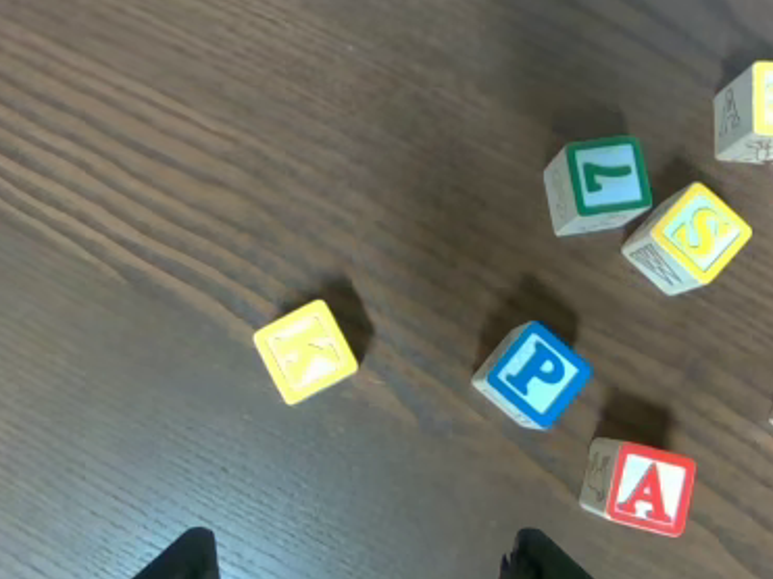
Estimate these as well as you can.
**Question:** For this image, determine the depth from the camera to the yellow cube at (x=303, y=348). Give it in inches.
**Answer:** 9.9 inches.

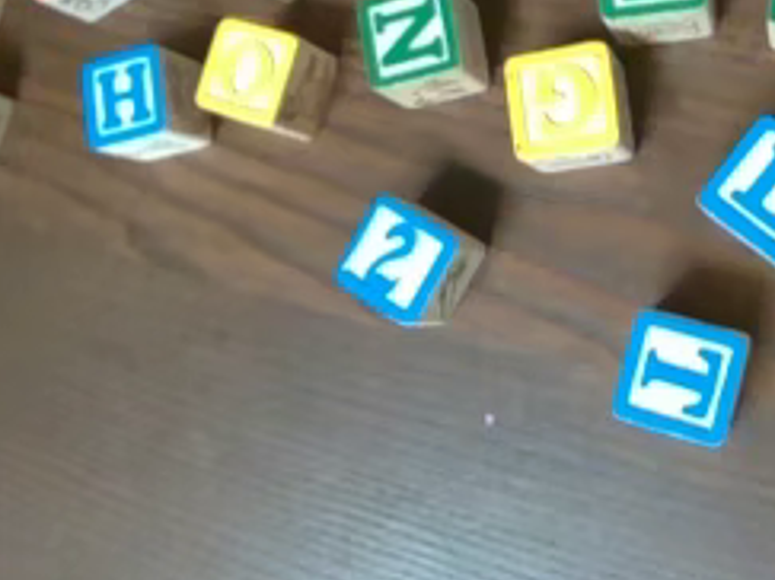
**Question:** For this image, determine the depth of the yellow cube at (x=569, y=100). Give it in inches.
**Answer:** 11.4 inches.

